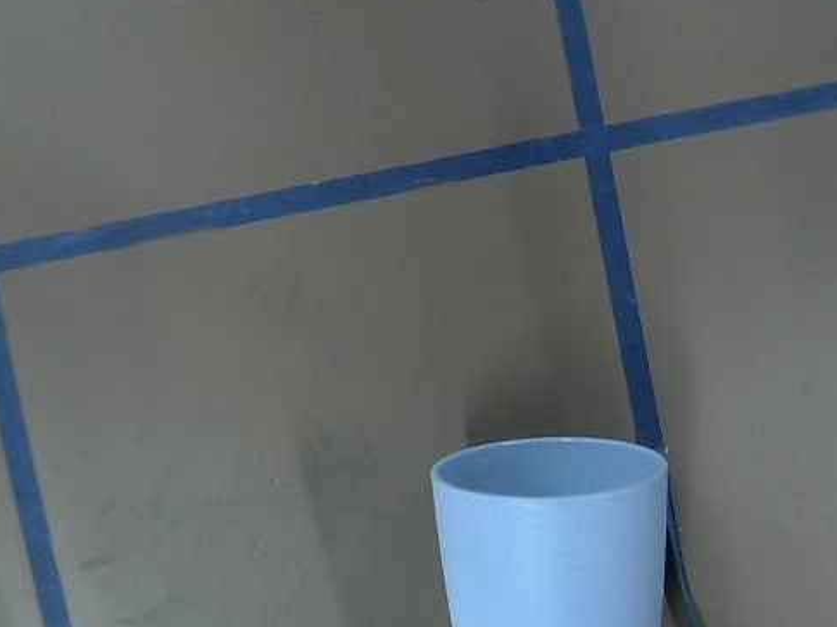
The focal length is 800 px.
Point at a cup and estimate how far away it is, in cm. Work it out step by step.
Position in the image: (549, 524)
Endpoints: (451, 616), (660, 616)
Size in pixels = 660 − 451 = 209 px
Physical size ≈ 6.7 cm
Distance from the camera = focal length × physical size / size in pixels = 800 × 6.7 / 209 = 25.6 cm
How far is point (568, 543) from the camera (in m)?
0.24
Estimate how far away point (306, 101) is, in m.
0.30
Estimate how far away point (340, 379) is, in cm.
30.4
